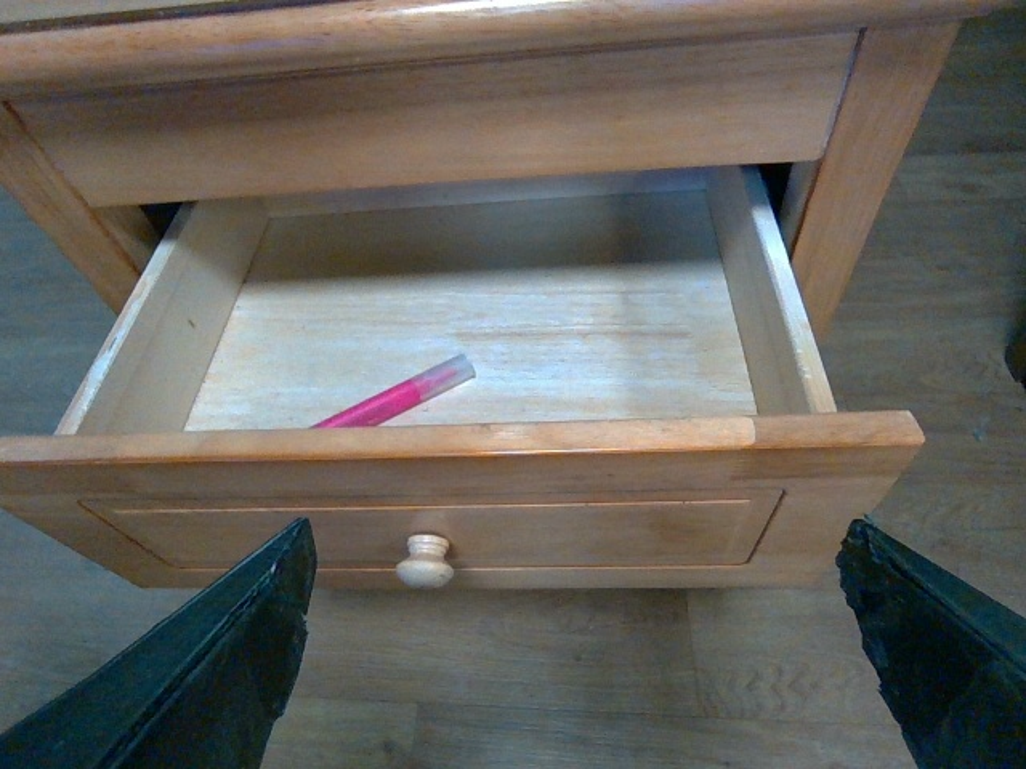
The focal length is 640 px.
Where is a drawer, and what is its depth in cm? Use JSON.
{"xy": [483, 436], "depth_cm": 22.4}
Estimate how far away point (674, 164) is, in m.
0.299
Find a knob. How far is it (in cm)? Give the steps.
Position in the image: (425, 559)
Edges: (424, 534), (424, 588)
Size in pixels = 588 - 534 = 54 px
Real size ~ 2.3 cm
Depth = focal length * real size / size in pixels = 640 * 2.3 / 54 = 27.3 cm
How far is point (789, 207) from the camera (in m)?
0.328
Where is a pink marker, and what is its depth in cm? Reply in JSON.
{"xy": [396, 396], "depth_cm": 36.3}
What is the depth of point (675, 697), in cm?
52.4
